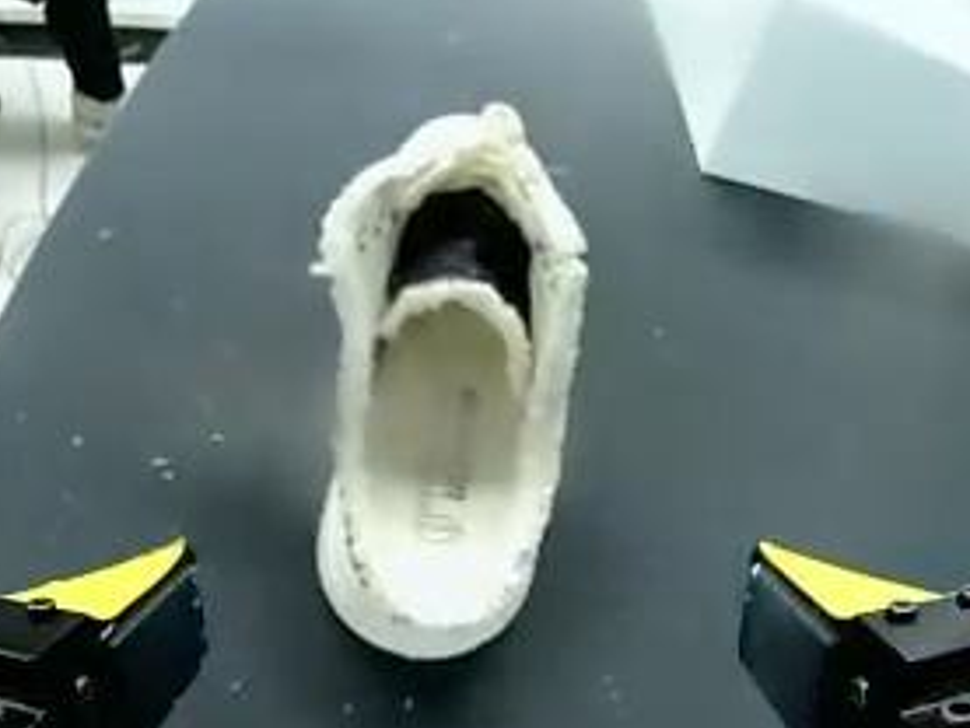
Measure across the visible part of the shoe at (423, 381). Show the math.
True size ≈ 7.9 cm
Edges: (337, 381), (569, 381)
Apparent size = 569 − 337 = 232 px
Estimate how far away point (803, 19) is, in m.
0.391
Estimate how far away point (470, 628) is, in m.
0.226
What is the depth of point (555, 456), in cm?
26.0
